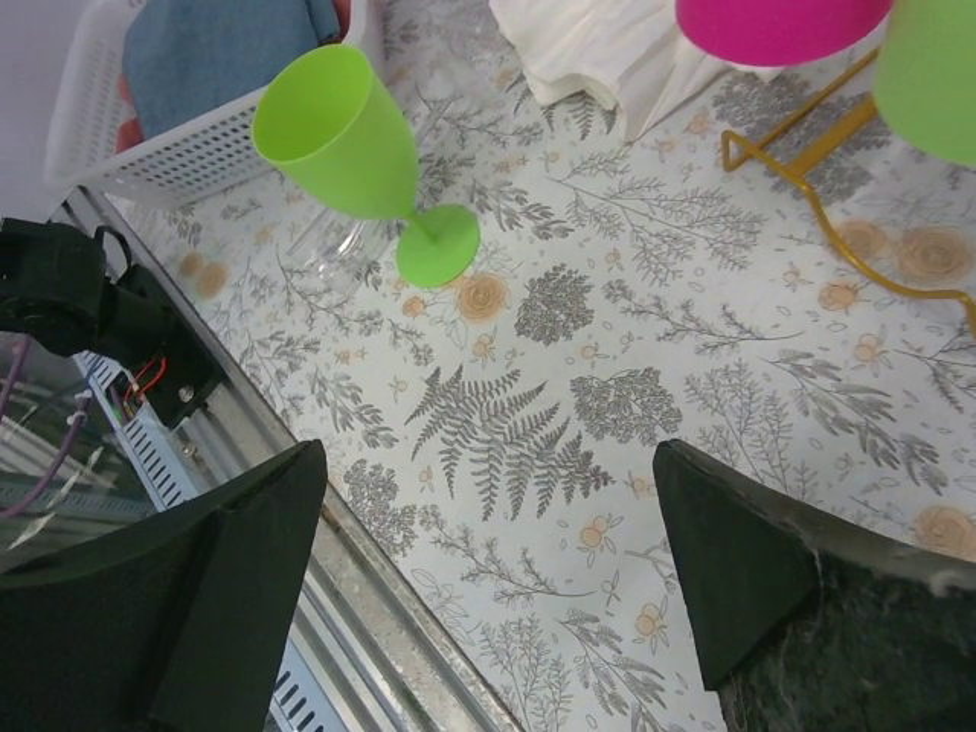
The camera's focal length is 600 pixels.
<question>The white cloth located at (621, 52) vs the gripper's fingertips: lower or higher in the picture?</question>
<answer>higher</answer>
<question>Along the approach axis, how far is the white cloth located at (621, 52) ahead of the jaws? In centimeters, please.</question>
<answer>around 35.3 cm</answer>
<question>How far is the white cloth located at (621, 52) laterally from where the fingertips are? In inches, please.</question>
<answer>right by 3.5 in</answer>
